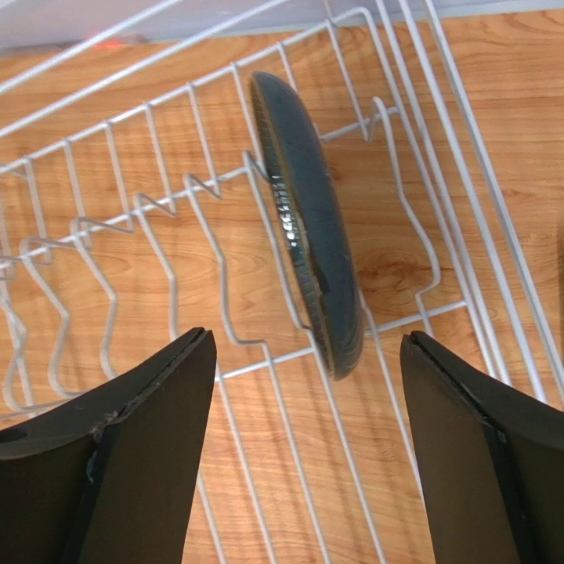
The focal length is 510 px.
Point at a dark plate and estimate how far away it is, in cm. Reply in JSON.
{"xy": [296, 165], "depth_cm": 17.0}
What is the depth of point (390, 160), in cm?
29.3
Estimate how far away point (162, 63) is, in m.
0.332
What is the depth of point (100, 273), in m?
0.336
